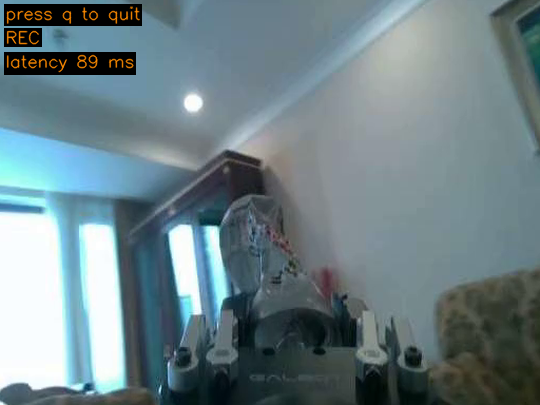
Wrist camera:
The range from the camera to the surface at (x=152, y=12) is 2.00 m.
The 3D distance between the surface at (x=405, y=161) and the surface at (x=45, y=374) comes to 3.09 m.
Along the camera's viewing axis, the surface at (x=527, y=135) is 1.77 m out.
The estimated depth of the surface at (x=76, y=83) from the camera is 2.32 m.
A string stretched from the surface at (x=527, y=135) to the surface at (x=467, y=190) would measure 0.35 m.
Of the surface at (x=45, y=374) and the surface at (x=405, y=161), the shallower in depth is the surface at (x=405, y=161).
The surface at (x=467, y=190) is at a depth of 1.94 m.
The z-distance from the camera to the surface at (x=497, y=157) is 1.86 m.
